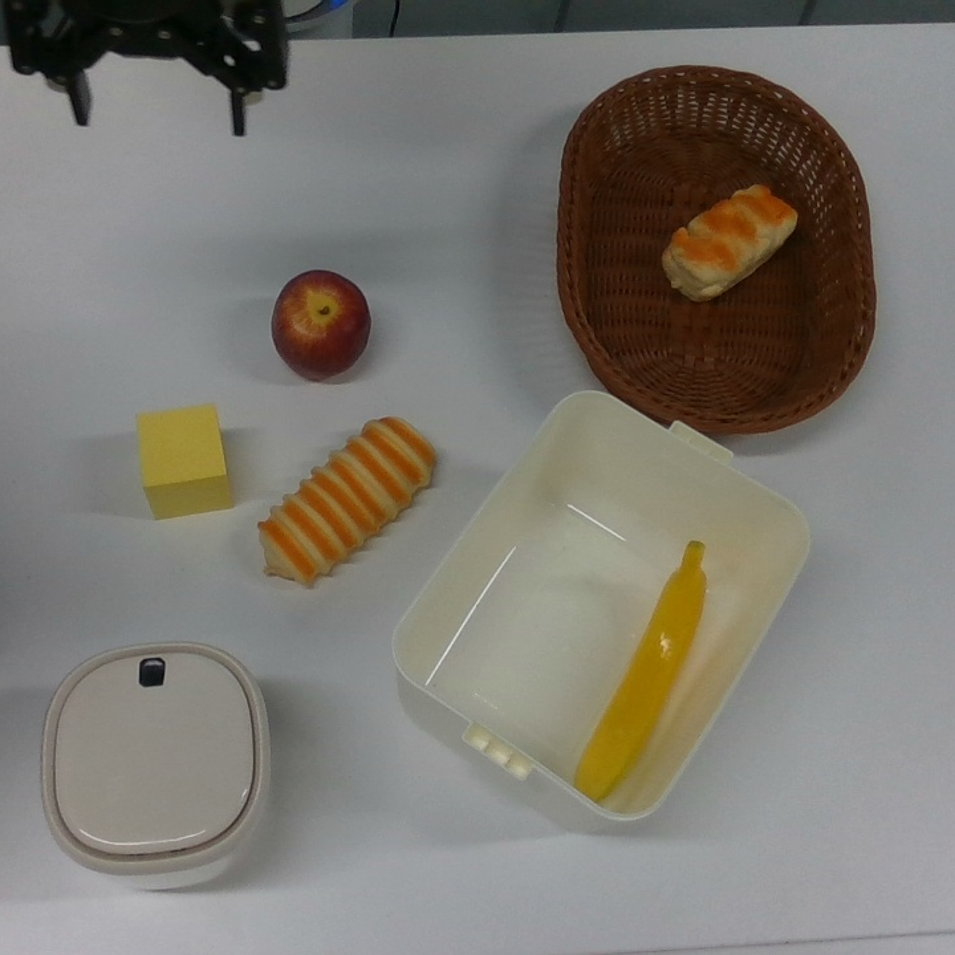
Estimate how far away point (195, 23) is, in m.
0.615
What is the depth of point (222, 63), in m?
0.640
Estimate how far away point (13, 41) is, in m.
0.633
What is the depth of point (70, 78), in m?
0.658
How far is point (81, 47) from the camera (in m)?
0.628
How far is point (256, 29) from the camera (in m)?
0.617
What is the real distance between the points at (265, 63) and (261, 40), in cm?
1.7
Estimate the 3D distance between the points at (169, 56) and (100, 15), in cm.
6.5
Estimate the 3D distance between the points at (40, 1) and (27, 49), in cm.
3.1
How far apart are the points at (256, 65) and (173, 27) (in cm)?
5.8
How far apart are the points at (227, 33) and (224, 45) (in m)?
0.010
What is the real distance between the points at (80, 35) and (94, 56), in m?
0.019
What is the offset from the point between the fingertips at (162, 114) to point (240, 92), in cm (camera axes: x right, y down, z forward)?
5.1, 0.0, -4.0
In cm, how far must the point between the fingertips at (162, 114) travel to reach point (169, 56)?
6.5
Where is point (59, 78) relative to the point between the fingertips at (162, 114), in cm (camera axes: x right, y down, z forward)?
-4.9, -0.6, -4.6
